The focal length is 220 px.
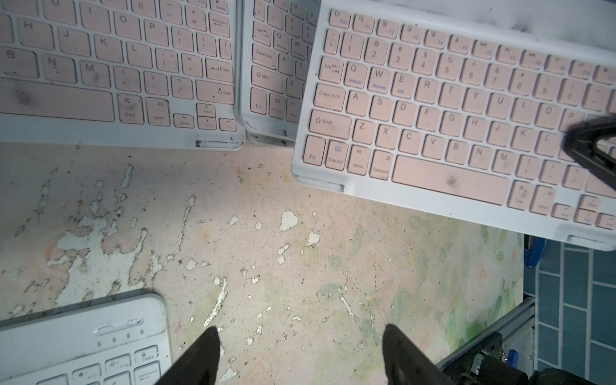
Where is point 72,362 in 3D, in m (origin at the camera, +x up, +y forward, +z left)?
(-0.101, 0.144, 0.155)

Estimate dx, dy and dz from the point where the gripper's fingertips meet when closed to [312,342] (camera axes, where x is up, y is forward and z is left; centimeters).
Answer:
(-9.3, 13.8, -0.9)

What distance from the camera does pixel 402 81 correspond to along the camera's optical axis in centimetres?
15.0

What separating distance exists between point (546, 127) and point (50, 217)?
12.87 inches

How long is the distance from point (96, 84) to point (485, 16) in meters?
0.262

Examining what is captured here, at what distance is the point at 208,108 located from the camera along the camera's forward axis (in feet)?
0.567

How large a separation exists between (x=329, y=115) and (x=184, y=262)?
15.4 cm

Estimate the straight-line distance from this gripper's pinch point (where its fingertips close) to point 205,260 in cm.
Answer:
11.8

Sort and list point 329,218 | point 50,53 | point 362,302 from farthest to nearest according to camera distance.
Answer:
point 362,302 > point 329,218 > point 50,53

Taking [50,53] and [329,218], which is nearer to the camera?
[50,53]

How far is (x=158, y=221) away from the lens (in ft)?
0.537

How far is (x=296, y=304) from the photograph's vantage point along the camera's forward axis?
22.3cm

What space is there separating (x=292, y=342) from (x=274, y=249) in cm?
9.4

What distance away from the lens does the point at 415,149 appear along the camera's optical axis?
15.0 centimetres

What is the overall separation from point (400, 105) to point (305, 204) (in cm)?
11.8

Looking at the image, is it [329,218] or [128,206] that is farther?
[329,218]

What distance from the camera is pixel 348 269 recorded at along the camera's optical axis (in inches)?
9.99

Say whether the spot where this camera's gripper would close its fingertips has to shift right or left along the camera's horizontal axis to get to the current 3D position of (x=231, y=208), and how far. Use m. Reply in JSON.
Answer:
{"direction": "left", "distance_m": 0.063}

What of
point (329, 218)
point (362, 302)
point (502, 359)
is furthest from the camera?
point (502, 359)

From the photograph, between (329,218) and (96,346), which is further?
(329,218)

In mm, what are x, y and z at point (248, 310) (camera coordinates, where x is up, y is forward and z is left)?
(-95, 199, 50)

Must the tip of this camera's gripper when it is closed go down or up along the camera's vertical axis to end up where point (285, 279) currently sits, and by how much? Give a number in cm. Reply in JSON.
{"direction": "down", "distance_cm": 2.3}

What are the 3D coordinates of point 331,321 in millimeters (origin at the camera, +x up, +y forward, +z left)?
(-129, 245, -32)

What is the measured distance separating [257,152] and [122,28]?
0.118 meters

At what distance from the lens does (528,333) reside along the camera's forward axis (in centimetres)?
53.7

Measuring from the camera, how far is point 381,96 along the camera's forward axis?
15.1cm

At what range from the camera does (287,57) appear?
0.196 meters
